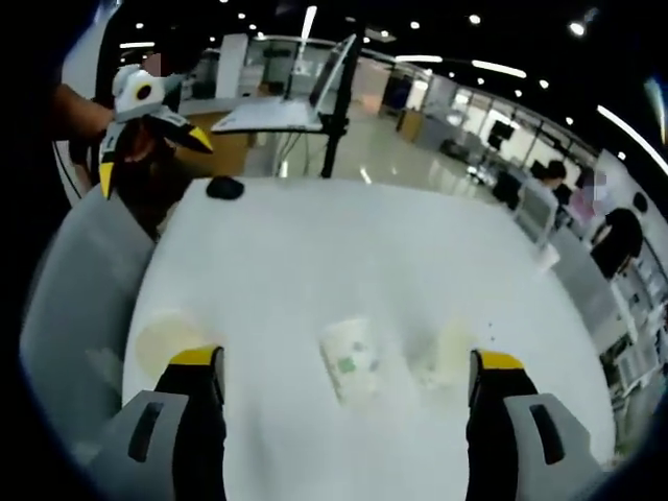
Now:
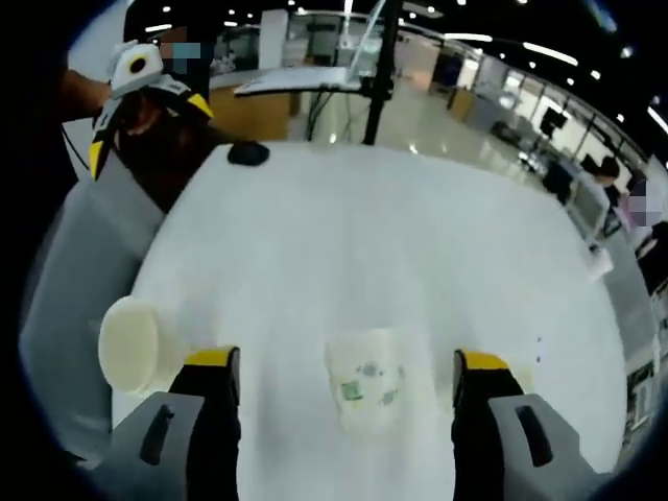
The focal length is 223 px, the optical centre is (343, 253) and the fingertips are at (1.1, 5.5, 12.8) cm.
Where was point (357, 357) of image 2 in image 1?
[346, 338]
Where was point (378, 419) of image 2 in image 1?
[368, 384]
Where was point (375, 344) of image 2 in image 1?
[357, 329]
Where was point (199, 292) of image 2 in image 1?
[193, 311]
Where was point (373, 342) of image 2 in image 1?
[355, 327]
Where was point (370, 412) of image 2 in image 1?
[361, 379]
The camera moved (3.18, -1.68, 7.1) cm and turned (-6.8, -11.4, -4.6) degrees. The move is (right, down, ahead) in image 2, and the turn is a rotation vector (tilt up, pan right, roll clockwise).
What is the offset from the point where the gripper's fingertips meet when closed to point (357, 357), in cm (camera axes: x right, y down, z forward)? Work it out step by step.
In image 1: (346, 338)
Lens distortion: small
Without the rotation = (346, 338) rotated by (6.8, 11.4, 4.6) degrees = (384, 312)
Shift in y = 312 - 357 = -45 px
Pixels from centre = 312 - 253 = 59 px
Depth = (focal length * move down - pixels from centre * move ahead) / shift = (223 * (-1.68) - 59 * 7.1) / (-45) = (-374.64 - 418.9) / (-45) = -793.54 / (-45) = 17.6 cm
Right of the camera ~ 1.2 cm
Down from the camera ~ 8.9 cm
Offset = (right, down, depth) - fingertips = (1.2, 8.9, 17.6) - (1.1, 5.5, 12.8) = (0.1, 3.4, 4.8) cm
Is that point where the fingertips would close? no
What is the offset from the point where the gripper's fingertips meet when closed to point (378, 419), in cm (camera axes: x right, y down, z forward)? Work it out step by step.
In image 1: (368, 384)
Lens distortion: too large to triangulate
Estimated depth ~ 14.6 cm
Right of the camera ~ 2.9 cm
Down from the camera ~ 13.8 cm
Offset = (right, down, depth) - fingertips = (2.9, 13.8, 14.6) - (1.1, 5.5, 12.8) = (1.8, 8.3, 1.8) cm
Is that point where the fingertips would close? no
